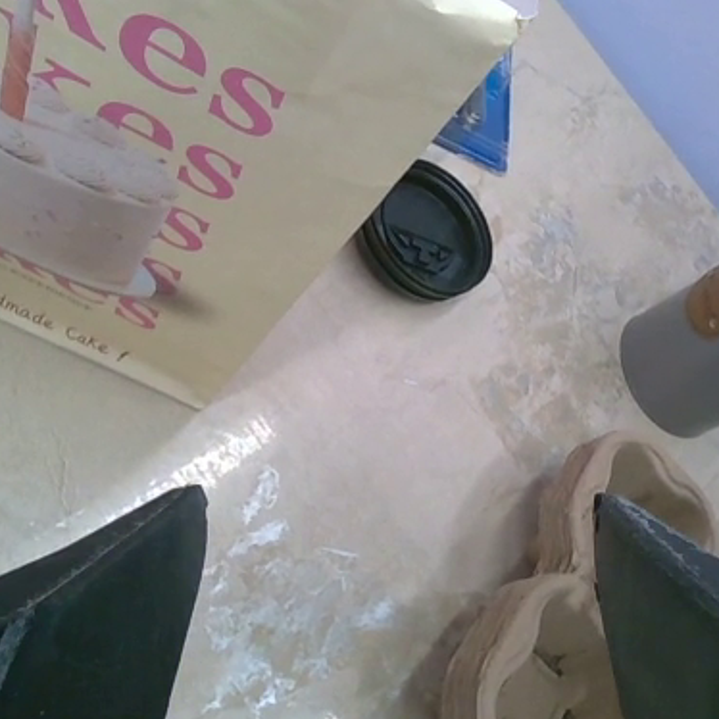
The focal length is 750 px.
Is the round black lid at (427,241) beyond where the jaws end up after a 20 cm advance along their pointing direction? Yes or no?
Yes
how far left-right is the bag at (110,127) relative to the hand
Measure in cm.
Left 8.9 cm
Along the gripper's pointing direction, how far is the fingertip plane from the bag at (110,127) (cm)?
12.5 cm
